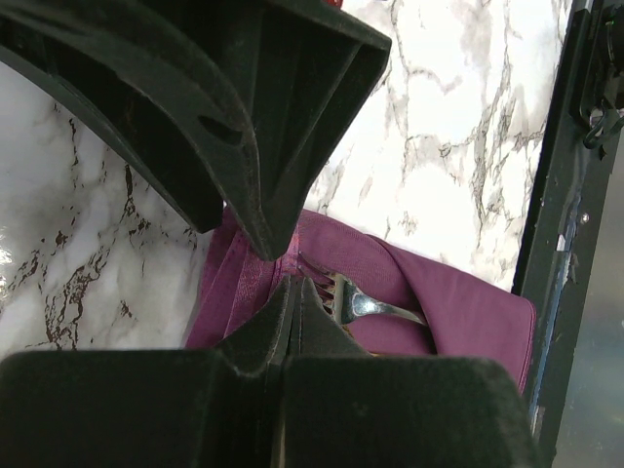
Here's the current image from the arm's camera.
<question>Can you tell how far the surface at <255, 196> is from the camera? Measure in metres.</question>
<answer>0.097</answer>
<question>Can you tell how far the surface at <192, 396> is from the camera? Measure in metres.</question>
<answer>0.034</answer>
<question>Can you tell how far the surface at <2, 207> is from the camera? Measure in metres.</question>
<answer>0.130</answer>
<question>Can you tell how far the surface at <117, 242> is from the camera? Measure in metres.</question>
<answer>0.151</answer>
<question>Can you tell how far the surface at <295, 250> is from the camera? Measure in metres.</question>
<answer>0.167</answer>
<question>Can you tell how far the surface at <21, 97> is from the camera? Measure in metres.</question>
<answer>0.131</answer>
